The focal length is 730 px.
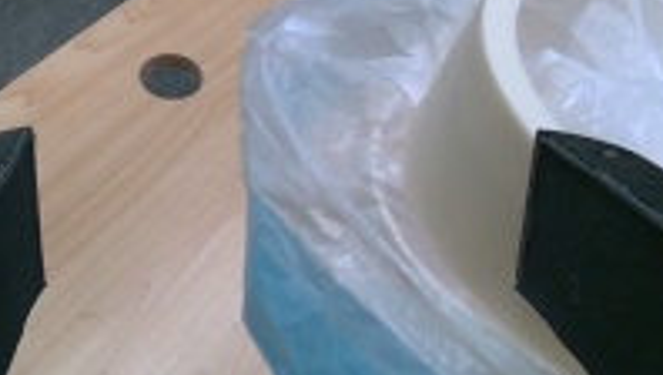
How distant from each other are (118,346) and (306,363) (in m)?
0.30

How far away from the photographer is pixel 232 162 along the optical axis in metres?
0.52

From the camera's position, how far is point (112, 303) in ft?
1.41

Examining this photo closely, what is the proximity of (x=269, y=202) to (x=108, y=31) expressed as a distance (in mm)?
463

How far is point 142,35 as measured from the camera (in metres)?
0.57

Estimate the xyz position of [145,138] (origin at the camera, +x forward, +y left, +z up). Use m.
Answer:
(0.510, 0.134, 0.035)

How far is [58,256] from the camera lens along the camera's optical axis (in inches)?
17.35

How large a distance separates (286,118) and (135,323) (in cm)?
30.2

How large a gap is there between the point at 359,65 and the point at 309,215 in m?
0.04

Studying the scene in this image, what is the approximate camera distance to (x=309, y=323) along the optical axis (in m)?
0.14

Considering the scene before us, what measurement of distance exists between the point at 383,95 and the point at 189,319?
0.31 m

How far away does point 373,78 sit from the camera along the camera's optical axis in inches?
6.50

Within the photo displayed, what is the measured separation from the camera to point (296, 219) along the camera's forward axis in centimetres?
14.9

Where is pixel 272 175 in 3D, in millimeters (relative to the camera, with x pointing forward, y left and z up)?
(156, 13, 3)

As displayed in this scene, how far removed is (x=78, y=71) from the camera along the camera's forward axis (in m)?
0.53

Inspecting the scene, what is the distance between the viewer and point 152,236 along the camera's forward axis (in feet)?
1.53

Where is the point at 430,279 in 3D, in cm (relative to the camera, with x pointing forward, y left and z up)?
(12.1, -1.5, -1.4)
